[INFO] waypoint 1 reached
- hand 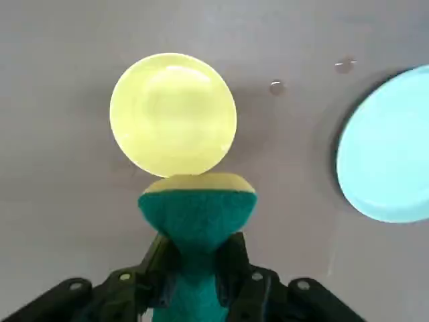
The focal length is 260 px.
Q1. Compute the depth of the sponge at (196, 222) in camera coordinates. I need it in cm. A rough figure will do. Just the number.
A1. 13

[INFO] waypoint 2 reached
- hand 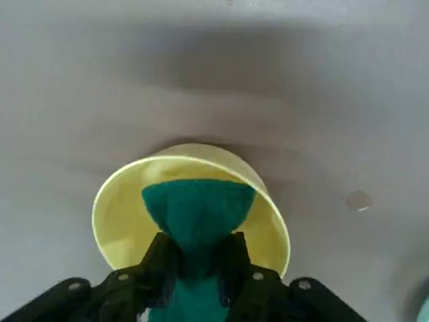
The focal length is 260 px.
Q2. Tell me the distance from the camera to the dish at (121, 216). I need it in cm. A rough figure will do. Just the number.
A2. 18

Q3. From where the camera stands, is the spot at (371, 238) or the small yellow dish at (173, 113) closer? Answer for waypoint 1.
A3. small yellow dish at (173, 113)

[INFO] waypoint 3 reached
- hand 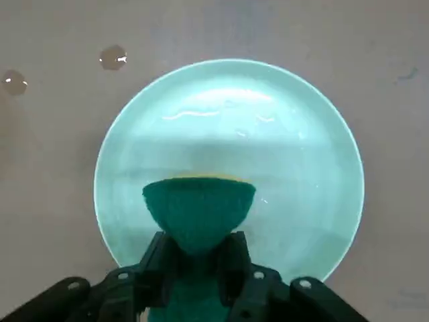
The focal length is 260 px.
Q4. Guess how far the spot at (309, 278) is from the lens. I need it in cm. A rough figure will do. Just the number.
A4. 10

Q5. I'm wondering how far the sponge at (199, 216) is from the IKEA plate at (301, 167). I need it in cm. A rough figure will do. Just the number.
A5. 10

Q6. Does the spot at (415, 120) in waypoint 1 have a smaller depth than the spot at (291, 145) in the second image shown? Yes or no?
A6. No.

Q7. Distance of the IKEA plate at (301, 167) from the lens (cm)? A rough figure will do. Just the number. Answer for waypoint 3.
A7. 19

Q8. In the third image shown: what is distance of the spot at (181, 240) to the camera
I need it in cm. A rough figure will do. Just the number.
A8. 13

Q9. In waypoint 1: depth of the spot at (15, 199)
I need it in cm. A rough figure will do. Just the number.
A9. 32

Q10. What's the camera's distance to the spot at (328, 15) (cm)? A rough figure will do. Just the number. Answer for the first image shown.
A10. 26

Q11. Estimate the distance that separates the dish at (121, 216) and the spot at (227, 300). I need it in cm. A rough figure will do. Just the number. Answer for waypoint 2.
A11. 10

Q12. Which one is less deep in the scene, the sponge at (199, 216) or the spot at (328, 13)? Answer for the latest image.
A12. sponge at (199, 216)

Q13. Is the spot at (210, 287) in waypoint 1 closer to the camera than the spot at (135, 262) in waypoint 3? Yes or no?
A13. Yes.

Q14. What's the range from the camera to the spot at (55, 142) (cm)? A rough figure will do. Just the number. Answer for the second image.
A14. 19

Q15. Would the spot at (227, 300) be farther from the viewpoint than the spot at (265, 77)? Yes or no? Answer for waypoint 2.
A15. No.

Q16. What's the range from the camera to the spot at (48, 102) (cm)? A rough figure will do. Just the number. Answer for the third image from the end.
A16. 28

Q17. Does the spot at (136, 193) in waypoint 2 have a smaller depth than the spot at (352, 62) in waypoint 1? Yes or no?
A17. Yes.

